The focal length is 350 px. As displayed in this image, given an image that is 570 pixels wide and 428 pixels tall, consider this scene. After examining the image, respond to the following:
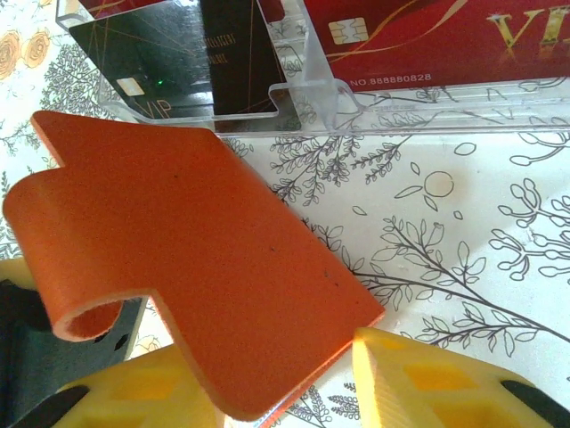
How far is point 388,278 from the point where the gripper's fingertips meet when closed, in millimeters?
43

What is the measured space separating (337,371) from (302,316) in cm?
4.1

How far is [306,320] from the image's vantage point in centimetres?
9.4

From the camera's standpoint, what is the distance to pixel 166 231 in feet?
0.30

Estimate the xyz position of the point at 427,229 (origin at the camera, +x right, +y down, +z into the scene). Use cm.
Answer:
(4.6, 0.5, 11.4)

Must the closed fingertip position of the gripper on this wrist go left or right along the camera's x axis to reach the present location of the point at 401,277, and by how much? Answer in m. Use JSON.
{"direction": "right", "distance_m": 0.037}

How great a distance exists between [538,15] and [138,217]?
114mm

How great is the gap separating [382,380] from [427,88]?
96 millimetres

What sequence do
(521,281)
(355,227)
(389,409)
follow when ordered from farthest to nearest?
(355,227), (521,281), (389,409)

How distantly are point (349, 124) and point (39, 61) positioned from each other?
9.09 inches

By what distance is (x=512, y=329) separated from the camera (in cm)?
10.0

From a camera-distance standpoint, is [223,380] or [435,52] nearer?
[223,380]

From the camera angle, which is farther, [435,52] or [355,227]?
[355,227]

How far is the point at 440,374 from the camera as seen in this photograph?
0.234 ft

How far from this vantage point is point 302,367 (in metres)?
0.08

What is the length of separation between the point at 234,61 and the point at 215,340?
90 millimetres

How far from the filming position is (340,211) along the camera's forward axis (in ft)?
0.42

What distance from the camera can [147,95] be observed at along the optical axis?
5.76 inches

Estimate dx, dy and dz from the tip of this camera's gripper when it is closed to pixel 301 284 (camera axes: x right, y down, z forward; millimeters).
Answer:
(3, -15, 10)

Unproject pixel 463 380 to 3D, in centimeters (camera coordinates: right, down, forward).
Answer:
(3.4, 3.2, 6.6)

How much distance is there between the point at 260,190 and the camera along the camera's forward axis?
0.13m

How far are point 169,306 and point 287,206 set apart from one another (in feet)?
0.23

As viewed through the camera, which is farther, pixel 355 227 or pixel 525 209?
pixel 355 227

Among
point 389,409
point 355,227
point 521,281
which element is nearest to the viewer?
point 389,409

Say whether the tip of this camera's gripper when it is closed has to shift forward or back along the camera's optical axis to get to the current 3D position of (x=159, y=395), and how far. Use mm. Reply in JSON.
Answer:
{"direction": "back", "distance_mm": 20}

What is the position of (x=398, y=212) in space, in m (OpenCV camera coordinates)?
(0.038, 0.000, 0.119)

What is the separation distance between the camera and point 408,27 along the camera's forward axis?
99 millimetres
